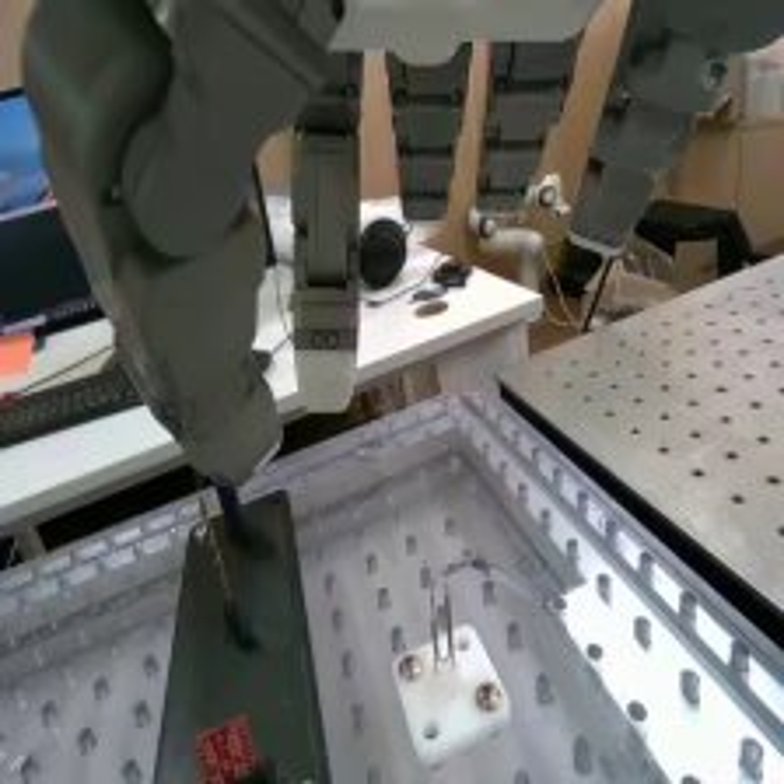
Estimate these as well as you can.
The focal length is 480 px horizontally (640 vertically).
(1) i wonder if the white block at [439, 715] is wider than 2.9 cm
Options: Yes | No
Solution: Yes
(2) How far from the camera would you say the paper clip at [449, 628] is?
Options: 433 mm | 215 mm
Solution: 215 mm
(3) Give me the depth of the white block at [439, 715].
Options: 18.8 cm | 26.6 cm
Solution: 18.8 cm
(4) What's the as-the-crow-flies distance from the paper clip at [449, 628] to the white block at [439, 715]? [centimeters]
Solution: 3.2 cm
